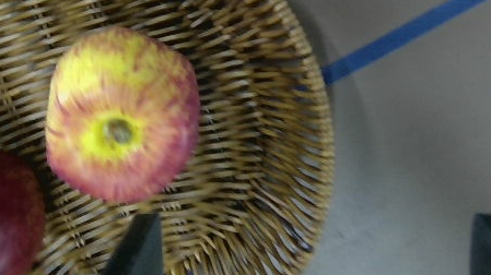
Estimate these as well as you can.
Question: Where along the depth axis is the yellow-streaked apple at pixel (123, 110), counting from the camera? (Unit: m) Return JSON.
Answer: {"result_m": 0.218}

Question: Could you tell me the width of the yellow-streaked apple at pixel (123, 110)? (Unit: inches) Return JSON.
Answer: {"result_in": 2.6}

